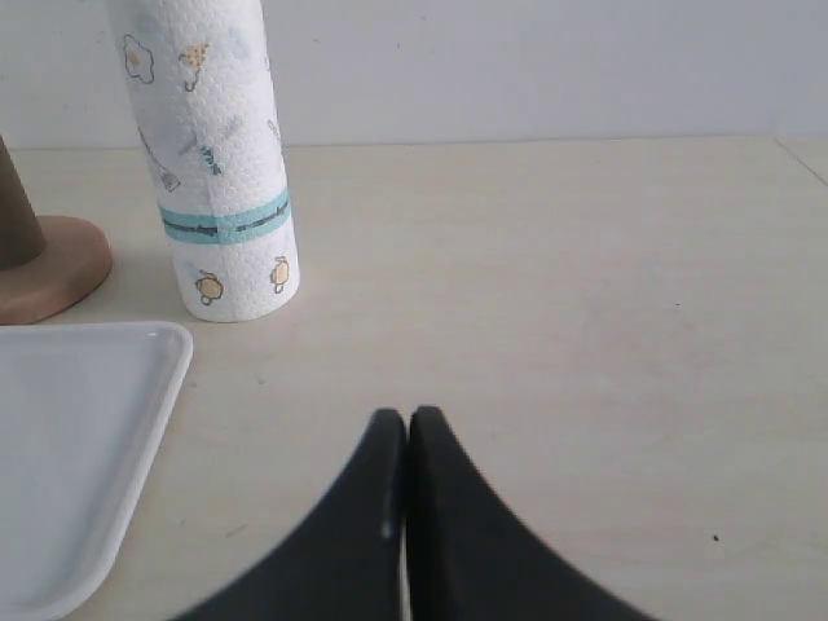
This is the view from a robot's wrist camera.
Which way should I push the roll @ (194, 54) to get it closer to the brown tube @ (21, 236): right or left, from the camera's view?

Left.

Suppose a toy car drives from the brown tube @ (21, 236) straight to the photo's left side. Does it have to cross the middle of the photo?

No.

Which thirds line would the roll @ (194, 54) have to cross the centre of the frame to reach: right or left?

Right.

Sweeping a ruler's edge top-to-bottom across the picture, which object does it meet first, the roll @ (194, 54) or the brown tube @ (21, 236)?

The roll.

